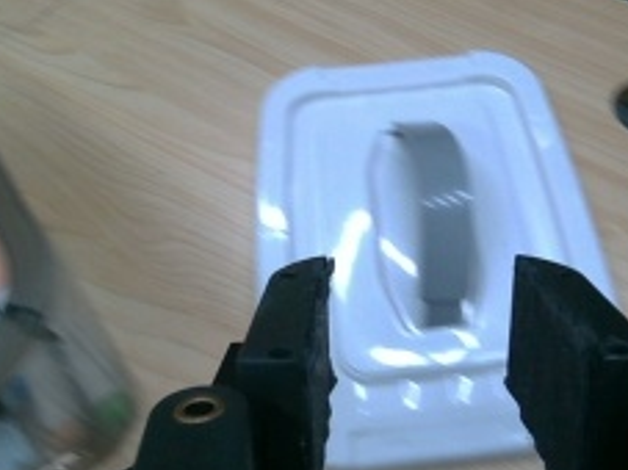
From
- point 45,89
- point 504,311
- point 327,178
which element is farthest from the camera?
point 45,89

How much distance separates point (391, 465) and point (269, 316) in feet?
0.617

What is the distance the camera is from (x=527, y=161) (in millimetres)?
323

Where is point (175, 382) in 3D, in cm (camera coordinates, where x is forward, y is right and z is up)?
(28.7, -6.4, -7.0)

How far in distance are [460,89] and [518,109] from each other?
3.7 centimetres

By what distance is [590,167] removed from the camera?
1.069ft

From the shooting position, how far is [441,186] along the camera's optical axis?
27.0 cm

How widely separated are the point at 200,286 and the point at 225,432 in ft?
0.829

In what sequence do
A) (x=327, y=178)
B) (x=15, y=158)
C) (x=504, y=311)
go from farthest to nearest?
(x=15, y=158), (x=327, y=178), (x=504, y=311)

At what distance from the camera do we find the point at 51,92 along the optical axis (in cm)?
40.6

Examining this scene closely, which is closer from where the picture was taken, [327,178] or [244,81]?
[327,178]

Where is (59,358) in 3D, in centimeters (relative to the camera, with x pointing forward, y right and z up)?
(19.1, -7.8, -3.8)

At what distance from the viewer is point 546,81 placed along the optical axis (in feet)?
1.195

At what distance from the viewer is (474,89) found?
35.8 centimetres

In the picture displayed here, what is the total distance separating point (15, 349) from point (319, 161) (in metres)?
0.206

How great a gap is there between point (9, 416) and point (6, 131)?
26.5cm

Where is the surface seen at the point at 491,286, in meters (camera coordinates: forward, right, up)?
(0.282, 0.086, -0.025)

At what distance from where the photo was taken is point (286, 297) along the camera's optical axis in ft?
0.294

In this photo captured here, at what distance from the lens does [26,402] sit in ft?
0.585

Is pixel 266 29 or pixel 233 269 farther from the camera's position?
pixel 266 29

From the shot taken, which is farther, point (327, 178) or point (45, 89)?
point (45, 89)

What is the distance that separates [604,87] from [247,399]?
0.358 meters

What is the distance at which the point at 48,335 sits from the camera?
6.98 inches
